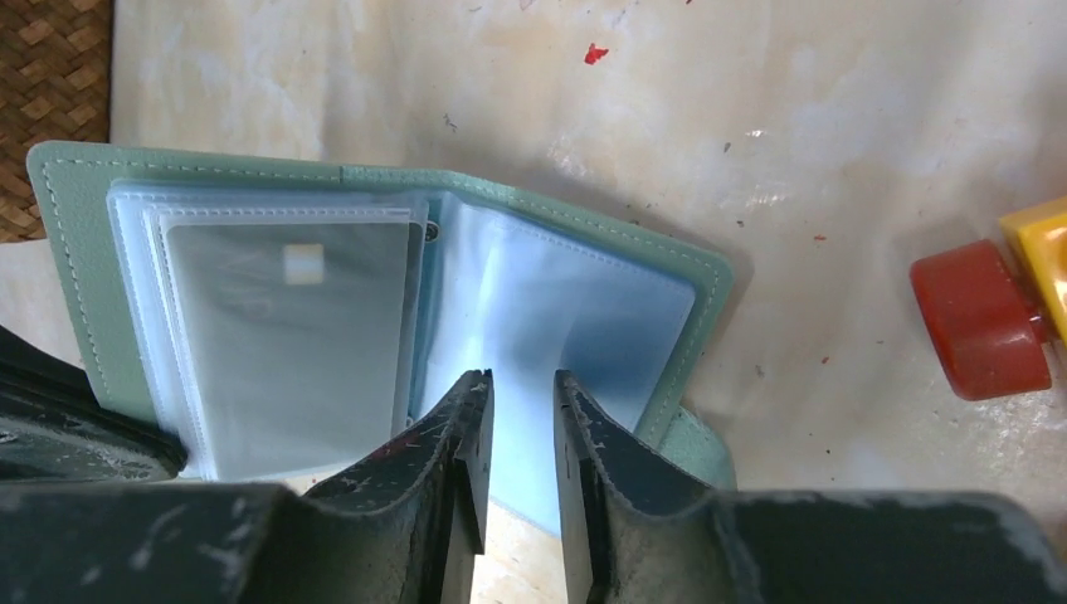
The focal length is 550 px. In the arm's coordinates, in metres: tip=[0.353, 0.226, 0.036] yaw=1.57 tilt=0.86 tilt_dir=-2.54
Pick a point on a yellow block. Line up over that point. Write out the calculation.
Yellow block: pixel (1034, 227)
Where the gripper would land: (531, 374)
Gap right in the picture ≈ 0.099 m
Gap up in the picture ≈ 0.046 m
Picture right, in the arm's axes = (cos(yaw), sin(yaw)) = (cos(1.57), sin(1.57)) = (0.001, 1.000)
Picture up, in the arm's axes = (-sin(yaw), cos(yaw)) = (-1.000, 0.001)
Move = gap right · picture right + gap up · picture up = 0.099 · (0.001, 1.000) + 0.046 · (-1.000, 0.001) = (-0.046, 0.099) m
New position = tip + move = (0.353, 0.226) + (-0.046, 0.099) = (0.307, 0.325) m
Length of the move = √((-0.046)² + 0.099²) = 0.109 m
Lined up before the move (within 0.02 m)? 0.109 ≥ 0.02, so no
